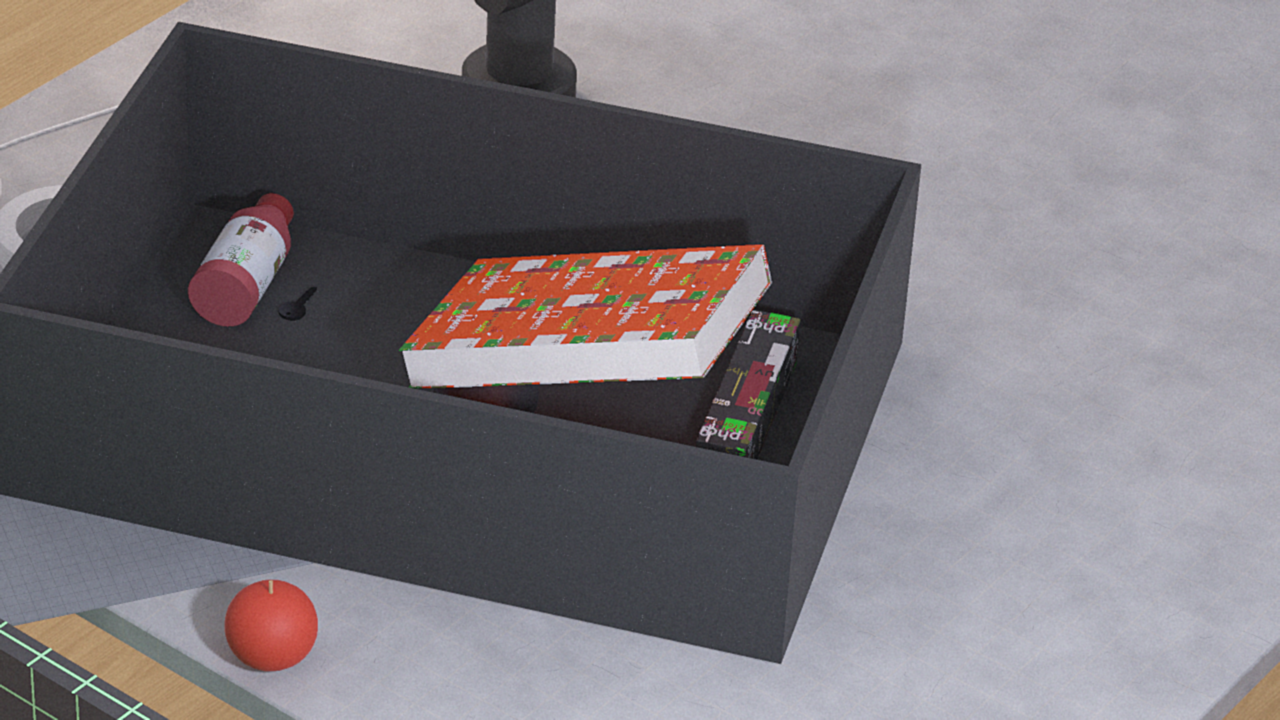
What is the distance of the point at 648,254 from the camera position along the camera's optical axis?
295.3 cm

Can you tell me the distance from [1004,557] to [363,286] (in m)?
0.572

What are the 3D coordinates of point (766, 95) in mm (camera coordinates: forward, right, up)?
(3383, 108, 226)

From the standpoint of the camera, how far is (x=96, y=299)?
3.026 meters

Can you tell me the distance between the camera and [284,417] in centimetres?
278.5

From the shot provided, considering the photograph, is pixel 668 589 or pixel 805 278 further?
pixel 805 278

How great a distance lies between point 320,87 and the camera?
10.175ft

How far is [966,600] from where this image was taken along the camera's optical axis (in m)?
2.863

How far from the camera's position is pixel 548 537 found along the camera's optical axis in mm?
2784

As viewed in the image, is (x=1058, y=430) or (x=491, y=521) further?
(x=1058, y=430)

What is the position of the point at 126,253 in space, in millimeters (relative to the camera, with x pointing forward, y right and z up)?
(3074, -399, 83)

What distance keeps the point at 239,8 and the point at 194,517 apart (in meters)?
0.725

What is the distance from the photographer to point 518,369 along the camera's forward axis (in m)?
2.856

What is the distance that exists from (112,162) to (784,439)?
551 millimetres

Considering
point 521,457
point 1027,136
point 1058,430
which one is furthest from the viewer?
point 1027,136

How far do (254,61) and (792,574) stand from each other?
659 millimetres

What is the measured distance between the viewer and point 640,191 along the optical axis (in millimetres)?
3076
